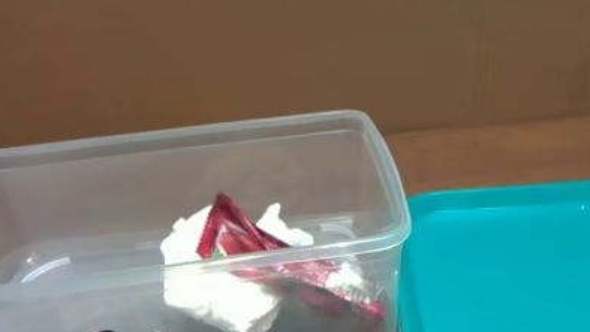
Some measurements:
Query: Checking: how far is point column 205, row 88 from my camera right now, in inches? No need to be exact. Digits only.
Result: 24
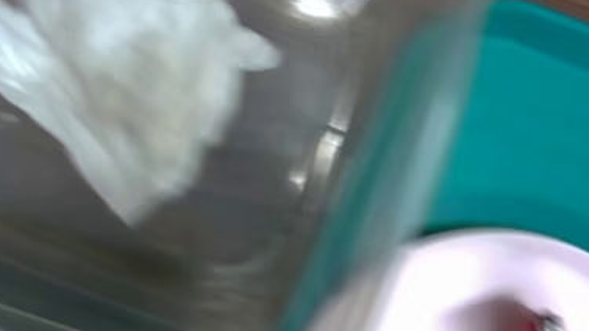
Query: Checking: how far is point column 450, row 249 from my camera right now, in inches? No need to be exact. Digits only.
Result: 10
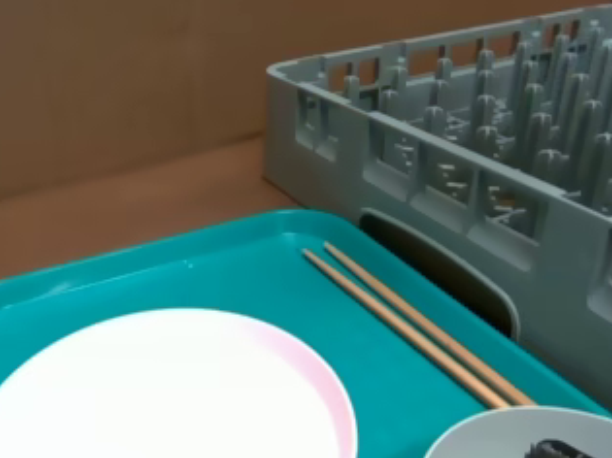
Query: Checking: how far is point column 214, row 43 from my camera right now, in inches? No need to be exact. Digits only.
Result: 25
